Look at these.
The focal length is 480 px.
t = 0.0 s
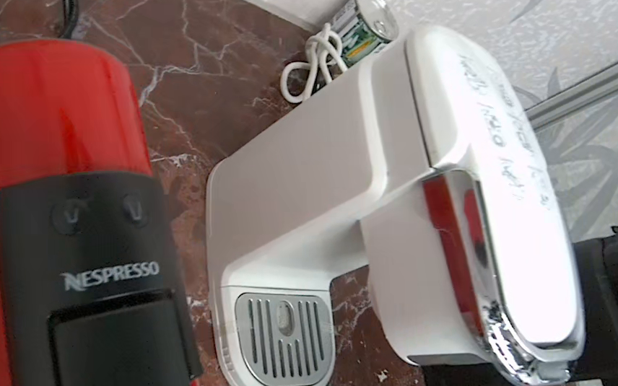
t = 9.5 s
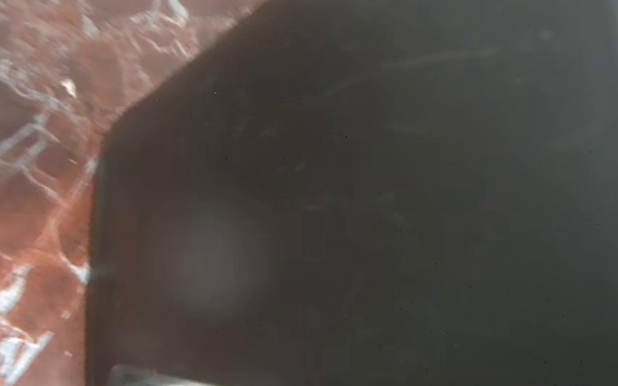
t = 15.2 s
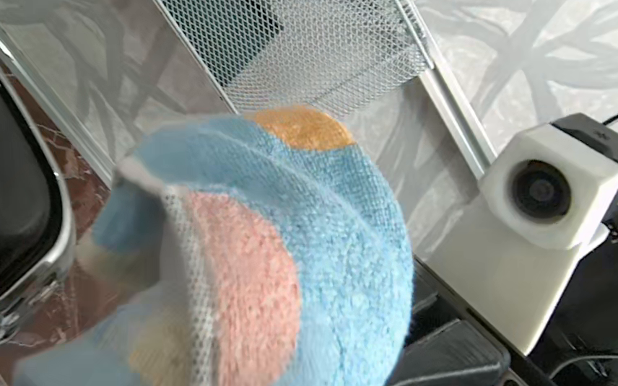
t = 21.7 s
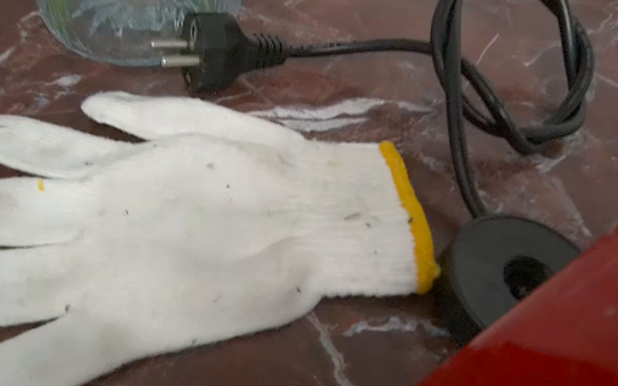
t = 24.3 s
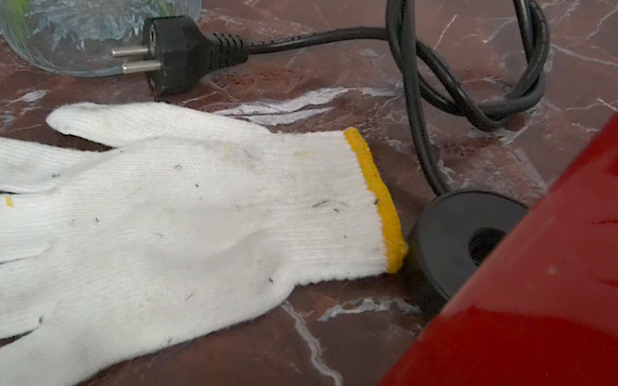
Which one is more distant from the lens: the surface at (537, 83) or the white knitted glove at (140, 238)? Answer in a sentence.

Between the surface at (537, 83) and the white knitted glove at (140, 238), the greater distance from the camera belongs to the surface at (537, 83).

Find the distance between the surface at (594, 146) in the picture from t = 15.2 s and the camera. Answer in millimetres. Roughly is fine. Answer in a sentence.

The camera is separated from the surface at (594, 146) in the picture from t = 15.2 s by 188mm.

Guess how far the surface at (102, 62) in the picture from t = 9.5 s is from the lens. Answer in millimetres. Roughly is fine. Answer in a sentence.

The camera's distance to the surface at (102, 62) in the picture from t = 9.5 s comes out to 207mm.

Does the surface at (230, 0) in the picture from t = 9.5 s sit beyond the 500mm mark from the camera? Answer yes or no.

No.

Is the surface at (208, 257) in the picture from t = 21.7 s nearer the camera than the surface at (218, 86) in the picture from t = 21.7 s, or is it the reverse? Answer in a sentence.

In the comparison between the surface at (208, 257) in the picture from t = 21.7 s and the surface at (218, 86) in the picture from t = 21.7 s, the closer to the camera is the surface at (208, 257) in the picture from t = 21.7 s.

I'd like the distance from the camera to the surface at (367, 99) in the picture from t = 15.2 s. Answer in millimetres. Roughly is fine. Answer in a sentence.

Judging by eye, the surface at (367, 99) in the picture from t = 15.2 s is 541mm from the camera.

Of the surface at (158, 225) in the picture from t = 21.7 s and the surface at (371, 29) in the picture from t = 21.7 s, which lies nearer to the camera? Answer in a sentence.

Of the surface at (371, 29) in the picture from t = 21.7 s and the surface at (158, 225) in the picture from t = 21.7 s, the one nearer the lens is the surface at (158, 225) in the picture from t = 21.7 s.

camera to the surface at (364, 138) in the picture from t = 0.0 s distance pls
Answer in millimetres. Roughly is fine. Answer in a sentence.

The depth of the surface at (364, 138) in the picture from t = 0.0 s is 304mm.

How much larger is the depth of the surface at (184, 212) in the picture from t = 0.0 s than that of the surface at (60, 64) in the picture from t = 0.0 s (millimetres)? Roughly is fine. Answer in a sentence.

The front-to-back separation from the surface at (60, 64) in the picture from t = 0.0 s back to the surface at (184, 212) in the picture from t = 0.0 s is 245mm.

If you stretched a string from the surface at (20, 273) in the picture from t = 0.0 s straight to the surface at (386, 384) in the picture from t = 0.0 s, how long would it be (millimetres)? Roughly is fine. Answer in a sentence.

The surface at (20, 273) in the picture from t = 0.0 s and the surface at (386, 384) in the picture from t = 0.0 s are 439mm apart.

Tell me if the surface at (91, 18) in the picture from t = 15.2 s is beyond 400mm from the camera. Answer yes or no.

Yes.

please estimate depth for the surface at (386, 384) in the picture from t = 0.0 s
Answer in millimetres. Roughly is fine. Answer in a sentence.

The z-distance from the camera to the surface at (386, 384) in the picture from t = 0.0 s is 514mm.

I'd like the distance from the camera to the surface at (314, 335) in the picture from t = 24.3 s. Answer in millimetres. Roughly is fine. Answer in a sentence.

The range from the camera to the surface at (314, 335) in the picture from t = 24.3 s is 187mm.

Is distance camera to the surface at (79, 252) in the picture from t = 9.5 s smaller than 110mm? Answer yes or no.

No.

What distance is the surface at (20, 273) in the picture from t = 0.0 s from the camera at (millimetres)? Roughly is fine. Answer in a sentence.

The estimated depth of the surface at (20, 273) in the picture from t = 0.0 s from the camera is 137mm.

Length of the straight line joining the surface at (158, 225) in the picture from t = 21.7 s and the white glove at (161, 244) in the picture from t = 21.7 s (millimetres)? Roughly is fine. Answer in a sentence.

The distance separating the surface at (158, 225) in the picture from t = 21.7 s and the white glove at (161, 244) in the picture from t = 21.7 s is roughly 10mm.

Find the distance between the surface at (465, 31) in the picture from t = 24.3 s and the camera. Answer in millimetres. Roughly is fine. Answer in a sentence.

Seen from the camera, the surface at (465, 31) in the picture from t = 24.3 s lies at a depth of 316mm.

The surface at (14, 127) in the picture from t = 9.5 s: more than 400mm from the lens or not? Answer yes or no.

No.

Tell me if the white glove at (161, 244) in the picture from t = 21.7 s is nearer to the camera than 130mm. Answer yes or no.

No.

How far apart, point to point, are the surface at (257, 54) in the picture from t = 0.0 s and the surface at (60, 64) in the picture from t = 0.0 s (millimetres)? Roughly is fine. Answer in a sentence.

The actual distance between the surface at (257, 54) in the picture from t = 0.0 s and the surface at (60, 64) in the picture from t = 0.0 s is close to 395mm.

